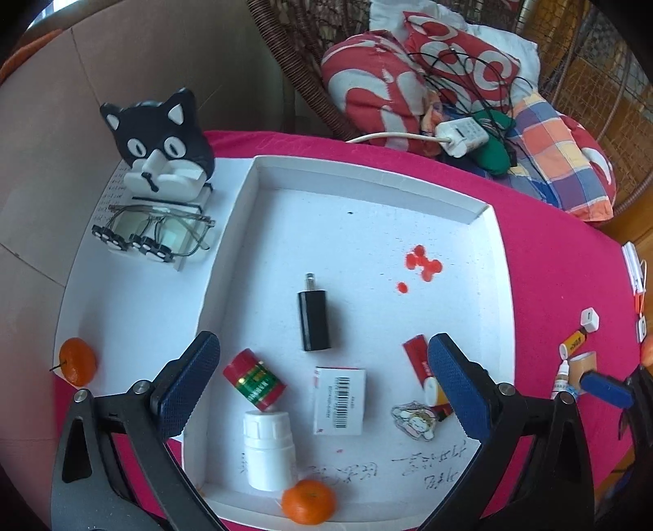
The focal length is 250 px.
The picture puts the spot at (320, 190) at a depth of 0.243 m.
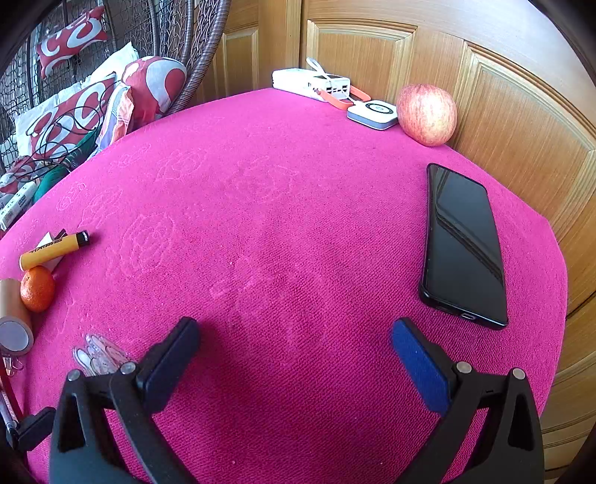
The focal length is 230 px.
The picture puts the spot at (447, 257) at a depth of 0.128 m.
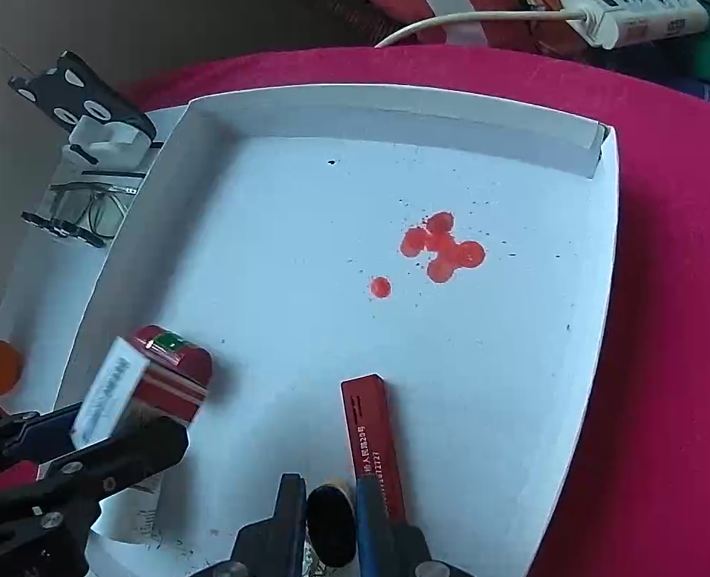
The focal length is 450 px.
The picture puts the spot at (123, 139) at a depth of 0.280 m.
